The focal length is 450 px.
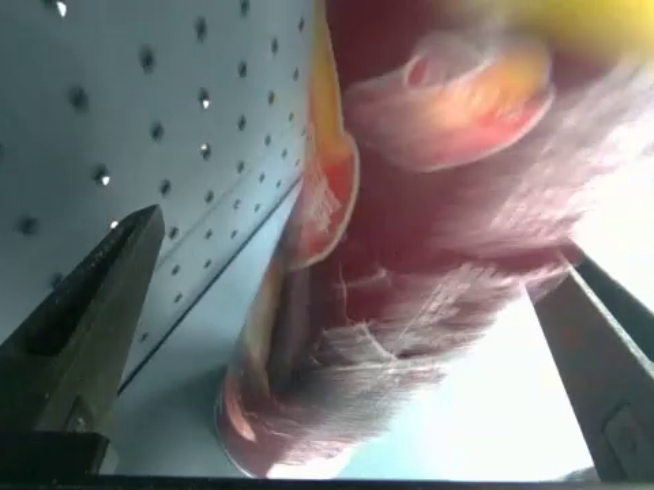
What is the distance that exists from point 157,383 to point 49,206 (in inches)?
4.51

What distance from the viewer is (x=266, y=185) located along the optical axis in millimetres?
284

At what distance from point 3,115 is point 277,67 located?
166mm

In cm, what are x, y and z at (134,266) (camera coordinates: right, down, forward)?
(-4.4, 0.5, 10.0)

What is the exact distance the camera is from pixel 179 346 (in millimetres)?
217

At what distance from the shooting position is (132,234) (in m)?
0.103

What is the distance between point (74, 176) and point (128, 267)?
0.048 meters

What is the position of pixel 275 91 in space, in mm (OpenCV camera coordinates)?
(-29, -86, 250)

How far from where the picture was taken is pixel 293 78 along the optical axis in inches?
10.55

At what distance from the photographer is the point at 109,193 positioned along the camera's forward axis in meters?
0.142

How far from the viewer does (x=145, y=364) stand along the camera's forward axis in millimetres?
201

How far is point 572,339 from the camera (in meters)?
0.097

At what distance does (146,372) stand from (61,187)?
110 millimetres

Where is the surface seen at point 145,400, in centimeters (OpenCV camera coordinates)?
(-8.3, 7.1, 19.7)

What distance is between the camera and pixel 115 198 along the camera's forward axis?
0.146 m

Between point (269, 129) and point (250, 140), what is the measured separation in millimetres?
26

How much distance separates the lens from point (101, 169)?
0.135m
